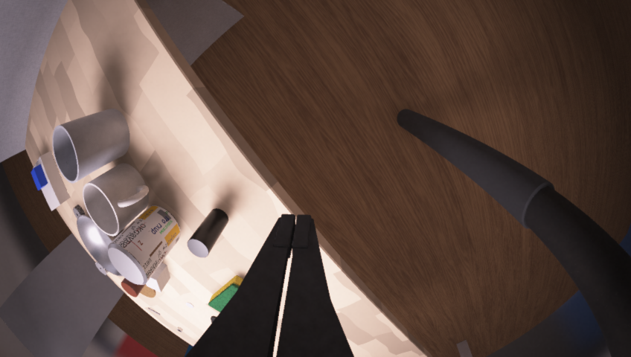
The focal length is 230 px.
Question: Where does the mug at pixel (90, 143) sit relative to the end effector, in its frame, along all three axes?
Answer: Left 27 centimetres, up 2 centimetres and forward 10 centimetres

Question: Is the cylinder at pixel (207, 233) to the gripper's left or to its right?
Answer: Left

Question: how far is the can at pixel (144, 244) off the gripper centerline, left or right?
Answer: Left 22 centimetres

